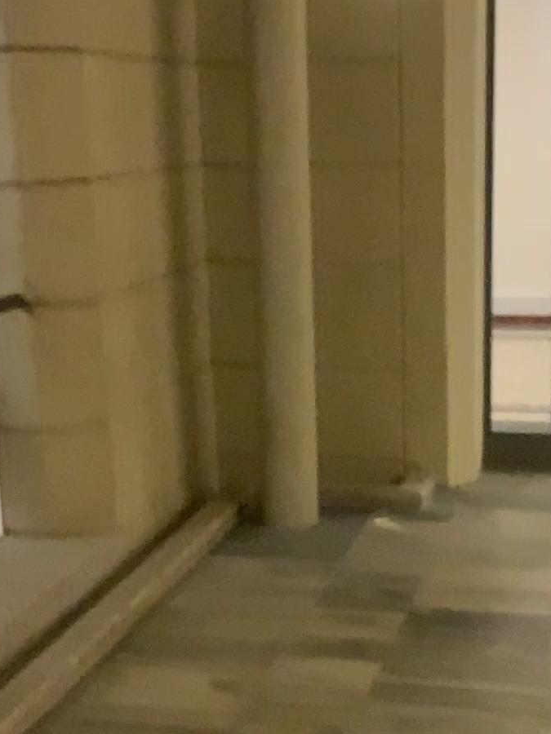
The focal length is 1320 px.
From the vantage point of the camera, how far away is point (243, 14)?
15.1ft

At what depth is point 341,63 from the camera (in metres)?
5.04

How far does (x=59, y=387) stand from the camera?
4.41m

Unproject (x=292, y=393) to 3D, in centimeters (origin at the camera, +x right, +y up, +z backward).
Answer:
(6, -10, -473)

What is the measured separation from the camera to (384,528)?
4.77 metres

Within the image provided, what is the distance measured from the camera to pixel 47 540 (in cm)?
446

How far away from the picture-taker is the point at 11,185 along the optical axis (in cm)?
427

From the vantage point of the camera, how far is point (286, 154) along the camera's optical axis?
15.1 feet

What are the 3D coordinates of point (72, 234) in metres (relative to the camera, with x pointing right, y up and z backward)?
(-0.66, 0.43, -4.34)

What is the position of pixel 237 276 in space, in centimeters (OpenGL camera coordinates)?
(-14, 32, -481)

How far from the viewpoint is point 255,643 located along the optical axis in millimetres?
3777

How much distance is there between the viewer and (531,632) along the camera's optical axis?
3.77 meters
